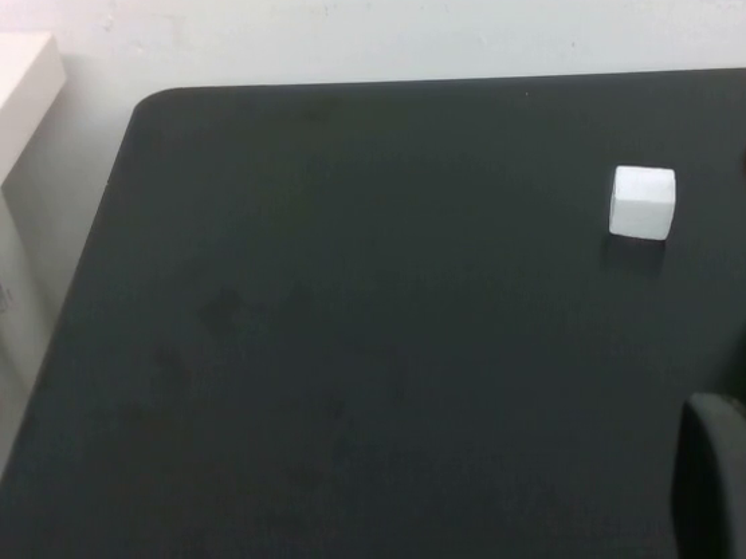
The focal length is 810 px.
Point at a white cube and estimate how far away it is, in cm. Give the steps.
Location: (642, 201)
Edge pixels: (637, 240), (647, 168)
Apparent size = sqrt((647 - 637)^2 + (240 - 168)^2) = 73 px
True size ≈ 4.3 cm
Depth = focal length * true size / apparent size = 810 * 4.3 / 73 = 47.7 cm
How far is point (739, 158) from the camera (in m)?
0.538
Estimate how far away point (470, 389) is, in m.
0.381
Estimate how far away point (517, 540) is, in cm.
32.2
